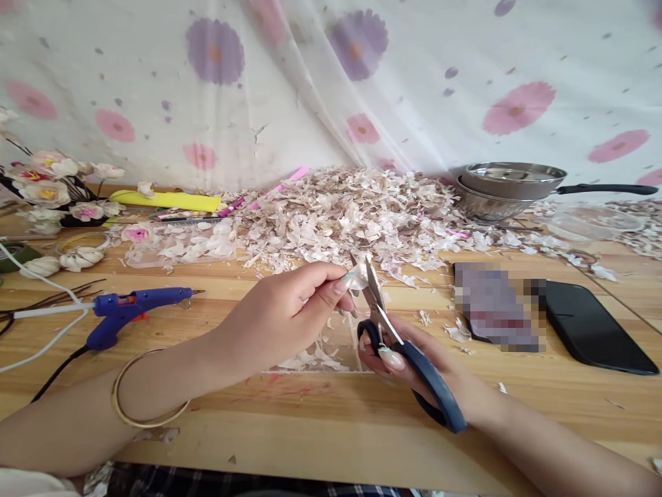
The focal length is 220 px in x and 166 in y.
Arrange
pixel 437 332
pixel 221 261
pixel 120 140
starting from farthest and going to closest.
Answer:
1. pixel 120 140
2. pixel 221 261
3. pixel 437 332

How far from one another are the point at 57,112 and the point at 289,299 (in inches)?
26.85

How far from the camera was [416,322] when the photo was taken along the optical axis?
322mm

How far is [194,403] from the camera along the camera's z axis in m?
0.203

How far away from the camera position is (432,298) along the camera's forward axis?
14.09 inches

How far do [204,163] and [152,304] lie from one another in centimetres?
43.6

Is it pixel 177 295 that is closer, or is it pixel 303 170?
pixel 177 295

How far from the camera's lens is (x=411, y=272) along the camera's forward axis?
0.395 meters

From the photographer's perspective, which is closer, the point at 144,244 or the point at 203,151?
the point at 144,244

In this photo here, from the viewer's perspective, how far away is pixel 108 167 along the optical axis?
37.0 centimetres

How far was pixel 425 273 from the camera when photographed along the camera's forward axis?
1.309 feet

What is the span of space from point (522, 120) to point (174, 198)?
0.727 metres

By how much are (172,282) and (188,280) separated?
28mm

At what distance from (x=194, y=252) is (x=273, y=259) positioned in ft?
0.491

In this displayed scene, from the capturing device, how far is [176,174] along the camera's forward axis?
491 mm

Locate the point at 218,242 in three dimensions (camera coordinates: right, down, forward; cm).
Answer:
(-21.5, -1.6, 38.0)

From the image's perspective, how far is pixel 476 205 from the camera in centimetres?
51.7

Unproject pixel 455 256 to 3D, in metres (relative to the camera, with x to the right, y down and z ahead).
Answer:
(0.223, 0.021, 0.442)

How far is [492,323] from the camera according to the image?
1.113 ft

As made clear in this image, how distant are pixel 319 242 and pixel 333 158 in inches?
10.79

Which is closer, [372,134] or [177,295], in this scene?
[177,295]

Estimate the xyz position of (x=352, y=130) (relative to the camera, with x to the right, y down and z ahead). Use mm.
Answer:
(36, -297, 427)

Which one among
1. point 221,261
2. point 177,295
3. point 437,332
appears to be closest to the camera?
point 177,295
